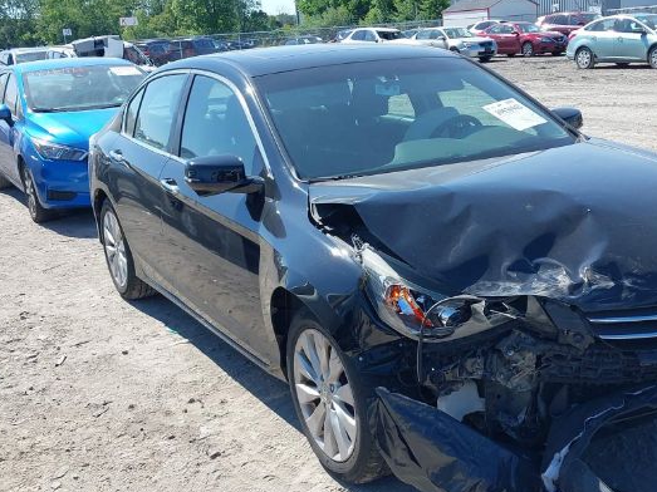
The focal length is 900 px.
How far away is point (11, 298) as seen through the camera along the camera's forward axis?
768 cm

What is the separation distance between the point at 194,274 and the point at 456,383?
232 cm

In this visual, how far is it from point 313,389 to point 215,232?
1.18 metres

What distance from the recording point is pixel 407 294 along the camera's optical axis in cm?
340

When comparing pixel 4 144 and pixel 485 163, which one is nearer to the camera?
pixel 485 163

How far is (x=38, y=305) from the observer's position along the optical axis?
737 centimetres

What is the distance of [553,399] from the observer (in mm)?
3246

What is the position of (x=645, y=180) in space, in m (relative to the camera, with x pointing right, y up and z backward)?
(1.40, 0.29, -3.91)

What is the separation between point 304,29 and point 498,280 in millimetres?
60842

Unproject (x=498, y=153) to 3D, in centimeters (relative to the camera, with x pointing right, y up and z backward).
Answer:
(86, 47, -454)

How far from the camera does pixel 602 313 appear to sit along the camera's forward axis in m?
3.13

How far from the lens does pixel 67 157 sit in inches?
389

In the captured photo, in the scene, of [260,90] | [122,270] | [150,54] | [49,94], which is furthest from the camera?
[150,54]

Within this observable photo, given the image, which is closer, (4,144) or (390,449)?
(390,449)

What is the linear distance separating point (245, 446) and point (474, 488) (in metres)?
1.69

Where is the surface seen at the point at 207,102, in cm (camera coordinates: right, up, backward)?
(-70, 83, -528)

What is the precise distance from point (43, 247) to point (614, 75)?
64.4 ft

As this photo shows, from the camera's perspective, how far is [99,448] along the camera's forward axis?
4.70 meters

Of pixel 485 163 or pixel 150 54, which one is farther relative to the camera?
pixel 150 54

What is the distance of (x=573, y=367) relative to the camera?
312 cm

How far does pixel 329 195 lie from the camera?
13.2 feet

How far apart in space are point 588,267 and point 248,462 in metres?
1.98

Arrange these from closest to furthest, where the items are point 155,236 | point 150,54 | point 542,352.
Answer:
point 542,352, point 155,236, point 150,54
